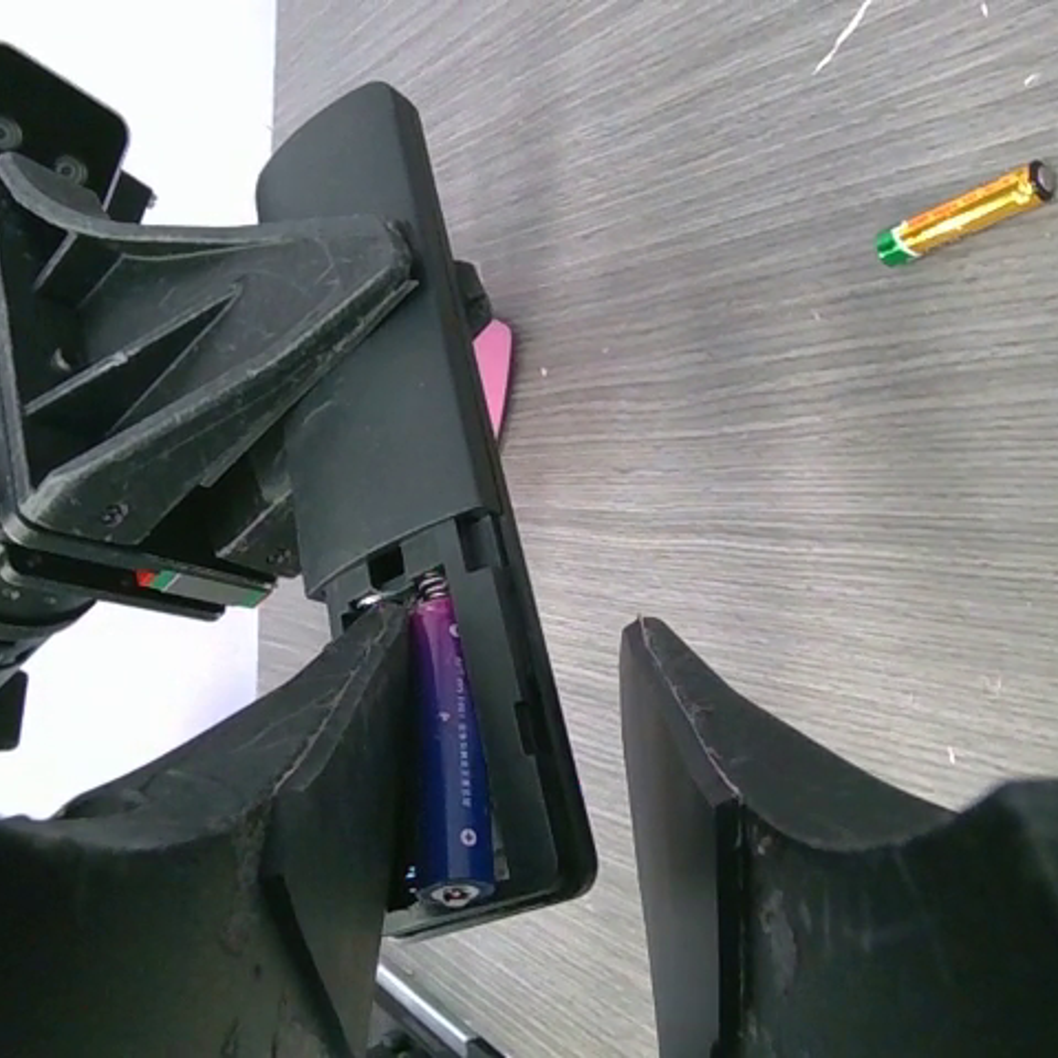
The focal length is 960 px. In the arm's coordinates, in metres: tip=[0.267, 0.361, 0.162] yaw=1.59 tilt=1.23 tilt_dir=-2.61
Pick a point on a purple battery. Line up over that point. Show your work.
Purple battery: at (455, 748)
Spot straight below the gripper: (514, 640)
Offset right in the image ≈ 0.012 m, after correcting for the viewing angle (in raw pixels, the point is left of the landing spot)
Offset up in the image ≈ -0.013 m
Image right, in the arm's axes = (cos(yaw), sin(yaw)) = (cos(1.59), sin(1.59)) = (-0.019, 1.000)
Image up, in the arm's axes = (-sin(yaw), cos(yaw)) = (-1.000, -0.019)
Move = offset right × image right + offset up × image up = 0.012 × (-0.019, 1.000) + (-0.013) × (-1.000, -0.019) = (0.013, 0.012) m
Goal = tip + move = (0.267, 0.361) + (0.013, 0.012) = (0.280, 0.373) m
Length of the move = √(0.013² + 0.012²) = 0.018 m
Lined up to begin with (within 0.02 m)? 0.018 < 0.02, so yes
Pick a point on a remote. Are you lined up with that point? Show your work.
Remote: at (444, 419)
Spot straight below the gripper: (514, 640)
Offset right in the image ≈ -0.002 m
Offset up in the image ≈ 0.034 m
Image right, in the arm's axes = (cos(yaw), sin(yaw)) = (cos(1.59), sin(1.59)) = (-0.019, 1.000)
Image up, in the arm's axes = (-sin(yaw), cos(yaw)) = (-1.000, -0.019)
Move = offset right × image right + offset up × image up = -0.002 × (-0.019, 1.000) + 0.034 × (-1.000, -0.019) = (-0.034, -0.003) m
Goal = tip + move = (0.267, 0.361) + (-0.034, -0.003) = (0.233, 0.358) m
Length of the move = √((-0.034)² + (-0.003)²) = 0.034 m
Lined up (within 0.02 m)? 0.034 ≥ 0.02, so no
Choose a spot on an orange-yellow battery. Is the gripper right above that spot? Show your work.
Orange-yellow battery: at (966, 214)
Spot straight below the gripper: (514, 640)
Offset right in the image ≈ 0.002 m
Offset up in the image ≈ 0.102 m
Image right, in the arm's axes = (cos(yaw), sin(yaw)) = (cos(1.59), sin(1.59)) = (-0.019, 1.000)
Image up, in the arm's axes = (-sin(yaw), cos(yaw)) = (-1.000, -0.019)
Move = offset right × image right + offset up × image up = 0.002 × (-0.019, 1.000) + 0.102 × (-1.000, -0.019) = (-0.102, 0.000) m
Goal = tip + move = (0.267, 0.361) + (-0.102, 0.000) = (0.165, 0.361) m
Length of the move = √((-0.102)² + 0.000²) = 0.102 m
Lined up (within 0.02 m)? 0.102 ≥ 0.02, so no
